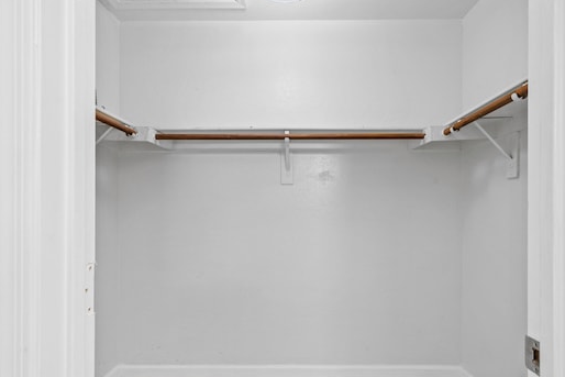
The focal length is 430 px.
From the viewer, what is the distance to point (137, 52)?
110 inches

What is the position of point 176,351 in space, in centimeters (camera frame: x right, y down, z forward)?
(-68, 104, 272)

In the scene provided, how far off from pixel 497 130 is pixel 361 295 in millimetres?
1260

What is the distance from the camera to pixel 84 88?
2.07ft

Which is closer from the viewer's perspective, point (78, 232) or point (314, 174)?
point (78, 232)

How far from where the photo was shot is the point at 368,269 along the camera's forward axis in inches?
107

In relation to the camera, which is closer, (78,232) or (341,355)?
(78,232)

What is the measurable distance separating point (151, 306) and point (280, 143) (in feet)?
4.37

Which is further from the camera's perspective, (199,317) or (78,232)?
(199,317)

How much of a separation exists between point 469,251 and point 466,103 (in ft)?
2.98

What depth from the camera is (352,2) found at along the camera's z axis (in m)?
2.52

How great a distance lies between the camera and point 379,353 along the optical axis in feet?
8.78

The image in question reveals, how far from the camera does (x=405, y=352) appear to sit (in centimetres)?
267

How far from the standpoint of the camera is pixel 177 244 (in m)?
2.75

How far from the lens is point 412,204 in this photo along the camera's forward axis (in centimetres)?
272

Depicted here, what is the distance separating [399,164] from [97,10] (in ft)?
6.53

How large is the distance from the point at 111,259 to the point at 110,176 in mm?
512

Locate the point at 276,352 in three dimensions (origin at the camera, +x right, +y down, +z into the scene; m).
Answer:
(-0.04, 1.05, 2.70)

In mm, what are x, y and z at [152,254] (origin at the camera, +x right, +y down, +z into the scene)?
(-834, 424, 2750)

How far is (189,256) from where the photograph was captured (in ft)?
9.01

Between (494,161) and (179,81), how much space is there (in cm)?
193
